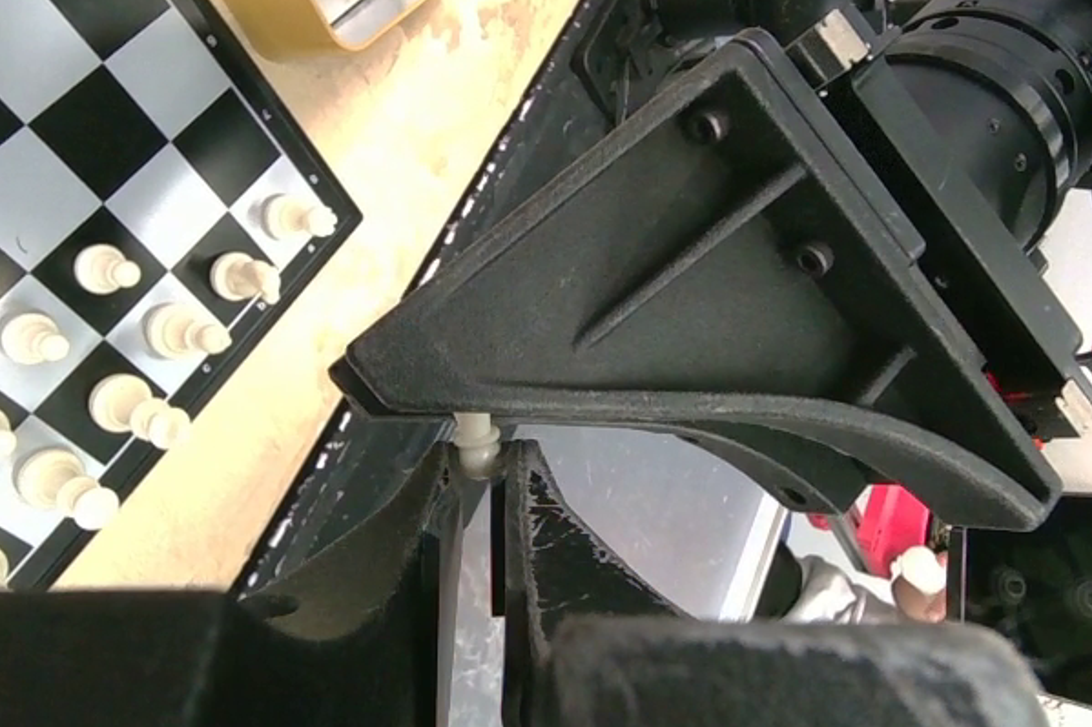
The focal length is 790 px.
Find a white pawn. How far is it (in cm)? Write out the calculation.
Pixel: (57, 487)
Edge pixels: (23, 464), (116, 511)
Size in the image = √((116 - 23)² + (511 - 464)²) = 104 px
Real size ≈ 3.1 cm
Depth = focal length × real size / size in the image = 790 × 3.1 / 104 = 23.5 cm
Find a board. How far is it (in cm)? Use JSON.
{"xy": [13, 104], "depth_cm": 23.0}
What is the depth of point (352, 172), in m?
0.350
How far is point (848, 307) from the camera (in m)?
0.140
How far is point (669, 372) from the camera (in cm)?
13.5
